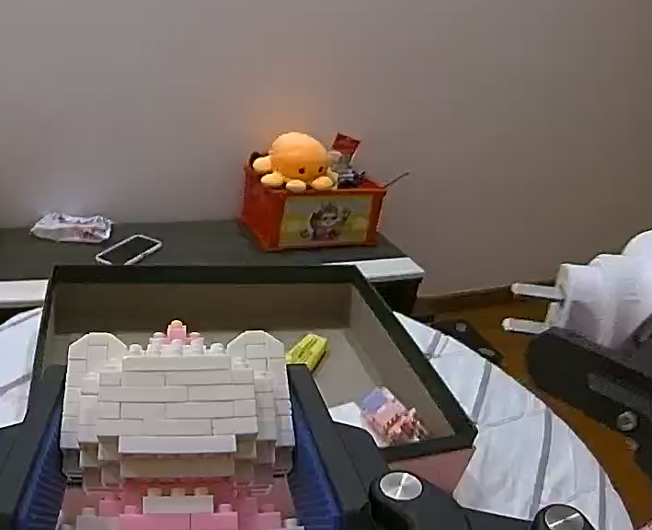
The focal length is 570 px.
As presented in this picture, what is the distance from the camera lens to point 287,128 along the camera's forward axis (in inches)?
58.90

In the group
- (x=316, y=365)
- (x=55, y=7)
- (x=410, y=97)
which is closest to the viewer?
(x=316, y=365)

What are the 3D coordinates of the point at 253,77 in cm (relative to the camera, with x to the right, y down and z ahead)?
(-17.3, -47.6, 138.8)

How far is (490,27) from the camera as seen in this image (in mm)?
1675

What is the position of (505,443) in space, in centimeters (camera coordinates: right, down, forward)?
(14.8, 13.8, 42.0)

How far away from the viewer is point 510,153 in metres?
1.936

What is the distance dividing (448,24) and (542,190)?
81.4 cm

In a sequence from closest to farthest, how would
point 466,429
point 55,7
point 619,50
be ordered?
point 466,429 → point 55,7 → point 619,50

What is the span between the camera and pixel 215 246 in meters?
1.359

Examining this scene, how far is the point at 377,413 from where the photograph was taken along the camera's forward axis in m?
0.375

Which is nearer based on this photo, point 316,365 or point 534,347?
point 534,347

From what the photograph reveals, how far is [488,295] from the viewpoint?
220.2 cm

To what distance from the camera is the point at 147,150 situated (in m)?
1.342

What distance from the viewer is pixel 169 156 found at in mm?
1377

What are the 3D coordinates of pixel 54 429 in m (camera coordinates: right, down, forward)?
(-0.043, 0.028, 0.083)

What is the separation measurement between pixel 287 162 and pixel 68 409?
1.276 m

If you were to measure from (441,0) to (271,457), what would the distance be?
5.600 feet

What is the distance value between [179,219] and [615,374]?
1.416 metres

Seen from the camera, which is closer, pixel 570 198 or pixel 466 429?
pixel 466 429

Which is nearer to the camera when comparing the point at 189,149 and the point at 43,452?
the point at 43,452

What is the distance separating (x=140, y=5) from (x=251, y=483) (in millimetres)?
1323

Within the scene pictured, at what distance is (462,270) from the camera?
6.790 feet

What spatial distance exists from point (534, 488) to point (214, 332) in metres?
0.302
